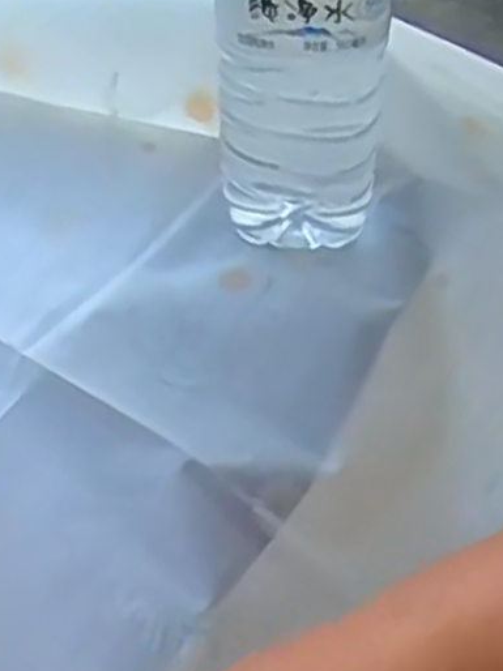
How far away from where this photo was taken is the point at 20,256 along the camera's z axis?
415 millimetres

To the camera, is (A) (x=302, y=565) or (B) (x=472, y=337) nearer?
(A) (x=302, y=565)

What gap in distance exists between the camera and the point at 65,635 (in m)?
0.33

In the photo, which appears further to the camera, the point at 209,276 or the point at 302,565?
the point at 209,276

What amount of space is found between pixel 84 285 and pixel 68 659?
14.8 centimetres

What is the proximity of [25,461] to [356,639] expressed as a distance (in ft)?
0.44

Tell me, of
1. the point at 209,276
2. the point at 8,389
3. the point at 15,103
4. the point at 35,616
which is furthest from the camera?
the point at 15,103

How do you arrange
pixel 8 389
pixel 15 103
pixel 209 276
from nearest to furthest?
pixel 8 389, pixel 209 276, pixel 15 103

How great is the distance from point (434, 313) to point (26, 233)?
17.1 centimetres

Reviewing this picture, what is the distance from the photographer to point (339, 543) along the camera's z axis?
0.36 meters

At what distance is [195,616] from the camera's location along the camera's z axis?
32.8cm

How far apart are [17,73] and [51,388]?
6.56 inches

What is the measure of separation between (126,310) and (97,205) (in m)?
0.07

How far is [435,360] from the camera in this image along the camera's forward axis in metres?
0.39

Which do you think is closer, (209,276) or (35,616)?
(35,616)

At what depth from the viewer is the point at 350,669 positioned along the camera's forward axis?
271 millimetres

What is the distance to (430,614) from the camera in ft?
0.96

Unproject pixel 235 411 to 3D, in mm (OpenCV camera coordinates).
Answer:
(-6, 27, 368)

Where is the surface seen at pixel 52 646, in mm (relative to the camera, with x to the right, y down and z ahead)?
(-62, 97, 324)

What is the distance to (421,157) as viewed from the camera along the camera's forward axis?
416mm

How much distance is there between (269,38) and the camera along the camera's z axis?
333 millimetres

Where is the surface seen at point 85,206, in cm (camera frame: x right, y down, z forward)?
(-7.2, -5.6, 43.5)

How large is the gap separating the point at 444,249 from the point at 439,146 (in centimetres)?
4.1
